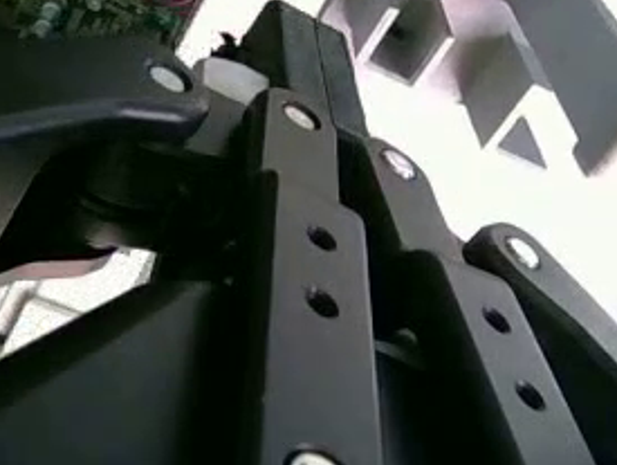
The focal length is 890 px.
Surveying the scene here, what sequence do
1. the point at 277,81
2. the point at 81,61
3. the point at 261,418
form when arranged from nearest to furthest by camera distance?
the point at 261,418 < the point at 81,61 < the point at 277,81

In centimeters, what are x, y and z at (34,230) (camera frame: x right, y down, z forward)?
(-3.3, 0.0, 10.6)

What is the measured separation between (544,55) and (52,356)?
0.291 m

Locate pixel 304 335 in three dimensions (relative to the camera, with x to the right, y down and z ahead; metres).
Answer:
(-0.001, 0.009, 0.079)

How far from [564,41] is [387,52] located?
73 millimetres

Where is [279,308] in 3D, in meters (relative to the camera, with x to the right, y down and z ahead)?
(-0.003, 0.007, 0.080)

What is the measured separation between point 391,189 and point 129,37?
1.57 inches

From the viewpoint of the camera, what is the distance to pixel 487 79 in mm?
397

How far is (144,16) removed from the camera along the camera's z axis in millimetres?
362

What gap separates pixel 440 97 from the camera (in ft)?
1.358

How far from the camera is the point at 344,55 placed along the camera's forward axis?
152mm

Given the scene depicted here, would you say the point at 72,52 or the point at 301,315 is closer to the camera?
the point at 301,315

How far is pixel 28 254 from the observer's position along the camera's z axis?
10.6cm

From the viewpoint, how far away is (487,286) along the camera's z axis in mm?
103

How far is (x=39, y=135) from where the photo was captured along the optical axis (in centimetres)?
9.2

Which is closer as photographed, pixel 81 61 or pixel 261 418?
pixel 261 418

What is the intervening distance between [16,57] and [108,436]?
0.163 feet

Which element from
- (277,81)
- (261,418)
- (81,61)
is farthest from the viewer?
(277,81)

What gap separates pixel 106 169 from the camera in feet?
0.344

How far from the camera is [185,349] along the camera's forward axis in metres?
0.080

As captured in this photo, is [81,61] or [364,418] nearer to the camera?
[364,418]

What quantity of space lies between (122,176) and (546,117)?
34.4 cm

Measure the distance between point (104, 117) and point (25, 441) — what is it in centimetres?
4.4
